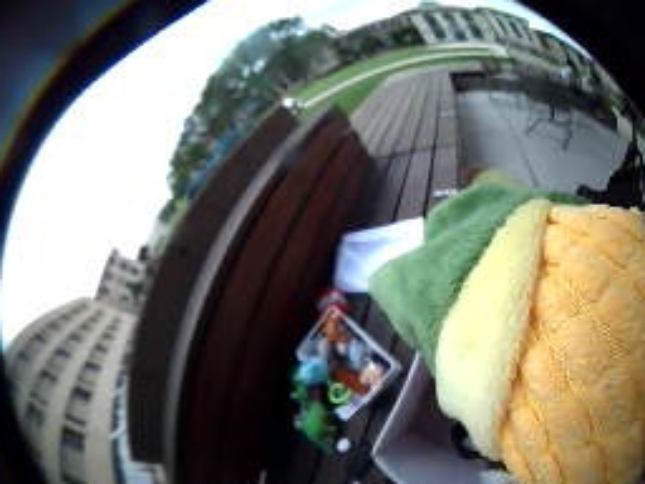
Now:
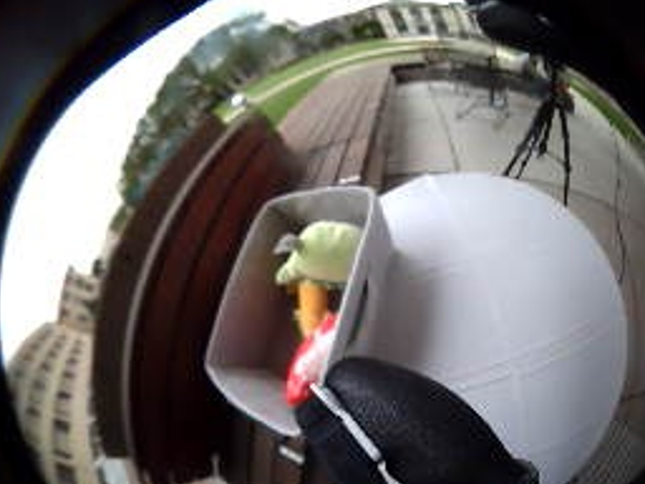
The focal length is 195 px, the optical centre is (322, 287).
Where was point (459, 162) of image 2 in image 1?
[538, 179]
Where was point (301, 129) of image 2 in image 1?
[373, 133]
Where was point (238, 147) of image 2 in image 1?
[317, 144]
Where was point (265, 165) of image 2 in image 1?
[346, 165]
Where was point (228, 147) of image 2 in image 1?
[307, 142]
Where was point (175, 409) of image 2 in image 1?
[229, 427]
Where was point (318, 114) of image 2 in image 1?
[388, 116]
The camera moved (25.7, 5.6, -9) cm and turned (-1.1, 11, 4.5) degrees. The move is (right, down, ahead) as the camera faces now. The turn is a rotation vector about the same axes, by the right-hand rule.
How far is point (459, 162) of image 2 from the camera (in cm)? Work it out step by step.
Match in image 1: (538, 179)
Lens distortion: too large to triangulate
Depth ≈ 105.9 cm
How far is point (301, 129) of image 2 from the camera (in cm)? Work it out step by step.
Match in image 1: (373, 133)
Lens distortion: too large to triangulate
Depth ≈ 157.0 cm
